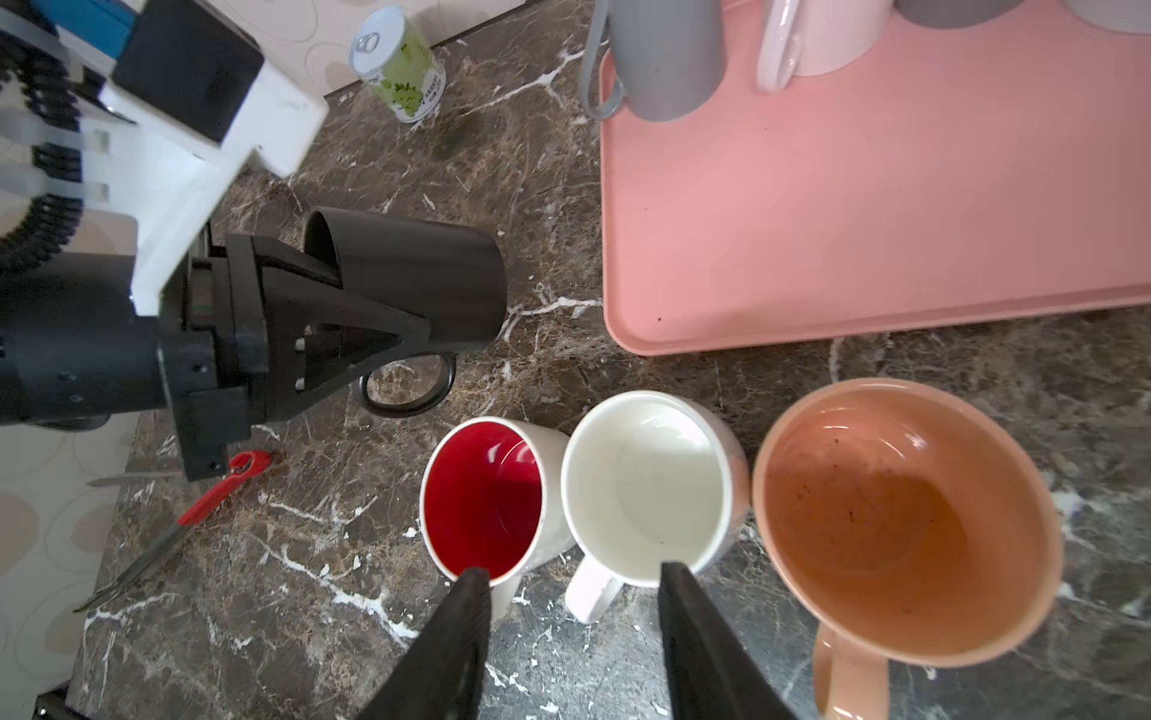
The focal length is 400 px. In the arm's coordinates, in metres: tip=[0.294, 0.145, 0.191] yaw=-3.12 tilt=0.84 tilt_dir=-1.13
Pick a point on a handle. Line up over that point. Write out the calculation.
Handle: pixel (849, 671)
Where the gripper would land: (687, 518)
Error right in the image ≈ 0.066 m
Error up in the image ≈ -0.040 m
Image right, in the arm's axes = (cos(yaw), sin(yaw)) = (cos(-3.12), sin(-3.12)) = (-1.000, -0.022)
Image up, in the arm's axes = (-sin(yaw), cos(yaw)) = (0.022, -1.000)
Move = error right × image right + error up × image up = 0.066 × (-1.000, -0.022) + (-0.040) × (0.022, -1.000) = (-0.067, 0.039) m
New position = tip + move = (0.294, 0.145) + (-0.067, 0.039) = (0.227, 0.184) m
Length of the move = √((-0.067)² + 0.039²) = 0.078 m
Already lined up (within 0.02 m)? 0.078 ≥ 0.02, so no
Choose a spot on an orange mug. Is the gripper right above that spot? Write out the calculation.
Orange mug: pixel (909, 518)
Where the gripper would land: (687, 518)
Error right in the image ≈ 0.111 m
Error up in the image ≈ 0.004 m
Image right, in the arm's axes = (cos(yaw), sin(yaw)) = (cos(-3.12), sin(-3.12)) = (-1.000, -0.022)
Image up, in the arm's axes = (-sin(yaw), cos(yaw)) = (0.022, -1.000)
Move = error right × image right + error up × image up = 0.111 × (-1.000, -0.022) + 0.004 × (0.022, -1.000) = (-0.111, -0.006) m
New position = tip + move = (0.294, 0.145) + (-0.111, -0.006) = (0.183, 0.139) m
Length of the move = √((-0.111)² + (-0.006)²) = 0.111 m
Lined up (within 0.02 m)? 0.111 ≥ 0.02, so no
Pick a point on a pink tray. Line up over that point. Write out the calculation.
Pink tray: pixel (933, 188)
Where the gripper would land: (687, 518)
Error right in the image ≈ 0.157 m
Error up in the image ≈ 0.177 m
Image right, in the arm's axes = (cos(yaw), sin(yaw)) = (cos(-3.12), sin(-3.12)) = (-1.000, -0.022)
Image up, in the arm's axes = (-sin(yaw), cos(yaw)) = (0.022, -1.000)
Move = error right × image right + error up × image up = 0.157 × (-1.000, -0.022) + 0.177 × (0.022, -1.000) = (-0.153, -0.180) m
New position = tip + move = (0.294, 0.145) + (-0.153, -0.180) = (0.141, -0.035) m
Length of the move = √((-0.153)² + (-0.180)²) = 0.236 m
Already lined up (within 0.02 m)? 0.236 ≥ 0.02, so no
